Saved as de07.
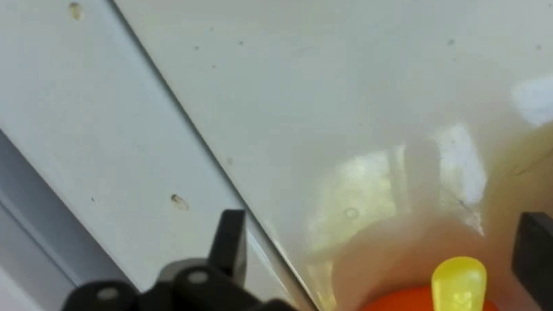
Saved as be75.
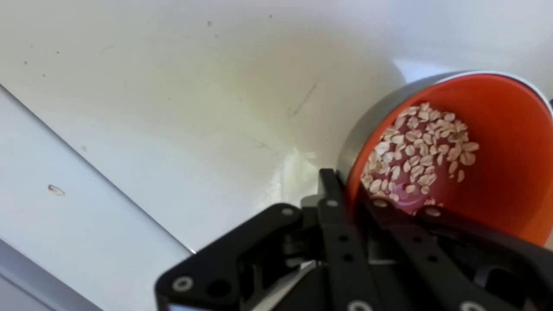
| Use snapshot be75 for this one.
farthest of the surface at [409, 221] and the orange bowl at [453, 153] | the orange bowl at [453, 153] |
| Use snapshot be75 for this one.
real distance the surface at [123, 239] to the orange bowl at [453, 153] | 23.9 centimetres |
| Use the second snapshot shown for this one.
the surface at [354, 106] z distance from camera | 21.9 centimetres |
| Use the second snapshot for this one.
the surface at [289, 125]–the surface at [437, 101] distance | 9.1 centimetres |
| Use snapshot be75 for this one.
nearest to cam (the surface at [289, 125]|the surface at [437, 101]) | the surface at [437, 101] |
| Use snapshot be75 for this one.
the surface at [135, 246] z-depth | 24.3 centimetres |
